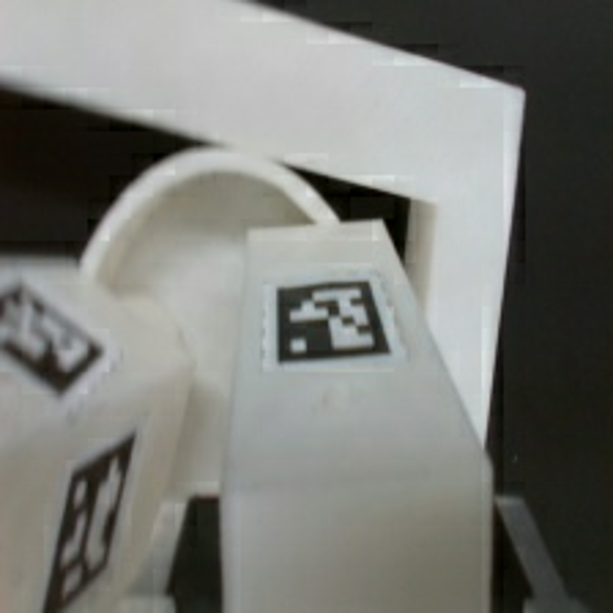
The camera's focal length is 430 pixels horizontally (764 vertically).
### Tell me the distance from the viewpoint to the seat at column 187, row 231. Give it in cm.
13.6

### Tell me the distance from the viewpoint to the point at column 228, row 80. Give it in cm.
11.2

### Tell me the distance from the viewpoint to the point at column 389, row 127. Give it in cm.
11.4

